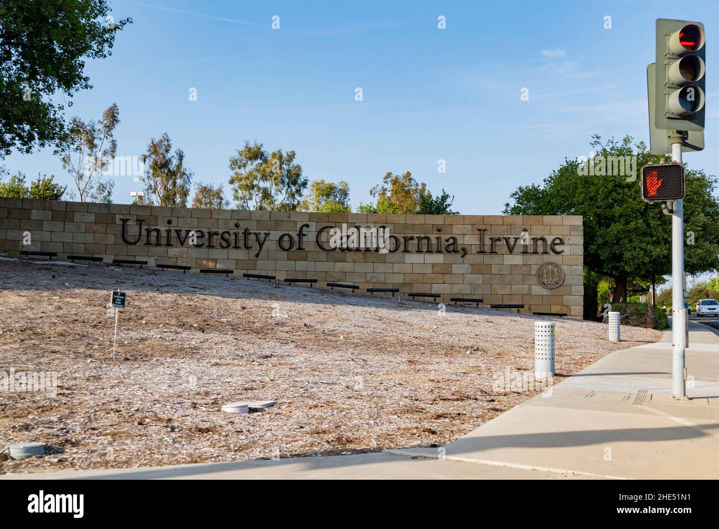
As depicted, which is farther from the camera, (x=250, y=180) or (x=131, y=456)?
(x=250, y=180)

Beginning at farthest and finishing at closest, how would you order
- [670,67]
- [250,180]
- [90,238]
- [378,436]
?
1. [250,180]
2. [90,238]
3. [670,67]
4. [378,436]

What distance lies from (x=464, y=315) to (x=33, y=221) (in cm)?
1730

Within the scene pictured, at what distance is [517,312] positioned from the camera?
24.8 m

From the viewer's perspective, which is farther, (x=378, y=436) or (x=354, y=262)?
(x=354, y=262)

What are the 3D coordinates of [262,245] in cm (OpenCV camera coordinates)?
(-411, -79, 2455)

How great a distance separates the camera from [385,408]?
23.8 feet

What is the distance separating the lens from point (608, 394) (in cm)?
857

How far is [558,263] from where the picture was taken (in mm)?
25562

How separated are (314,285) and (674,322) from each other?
17.9 meters

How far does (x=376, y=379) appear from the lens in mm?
9336

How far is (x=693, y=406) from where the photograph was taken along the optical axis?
7699 mm

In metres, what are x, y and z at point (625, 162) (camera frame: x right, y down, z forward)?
(17.08, -6.51, 36.94)

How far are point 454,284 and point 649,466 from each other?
20496 mm

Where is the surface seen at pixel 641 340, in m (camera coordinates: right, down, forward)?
(9.73, 2.61, 19.88)

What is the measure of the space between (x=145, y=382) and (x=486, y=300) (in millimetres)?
19251

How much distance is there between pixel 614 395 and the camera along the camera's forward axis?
27.8 ft

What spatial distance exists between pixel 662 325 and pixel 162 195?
54.3 metres

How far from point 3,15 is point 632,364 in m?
21.9

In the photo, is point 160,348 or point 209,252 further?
point 209,252

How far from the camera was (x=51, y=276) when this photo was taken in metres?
17.2

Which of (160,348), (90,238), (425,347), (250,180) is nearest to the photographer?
(160,348)
